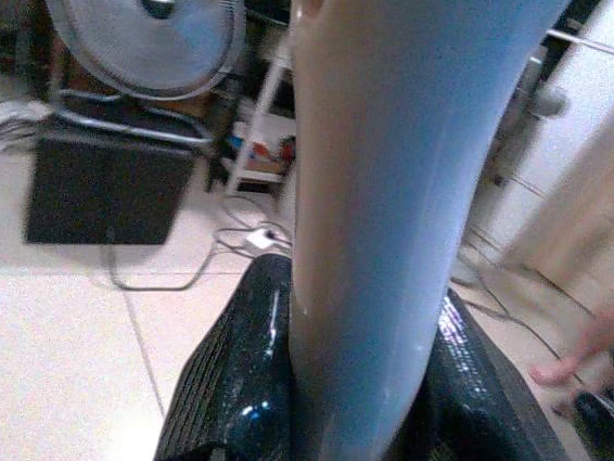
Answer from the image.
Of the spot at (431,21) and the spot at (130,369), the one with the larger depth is the spot at (130,369).
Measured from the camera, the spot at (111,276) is one hundred centimetres away.
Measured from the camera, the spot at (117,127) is ninety-nine centimetres away.
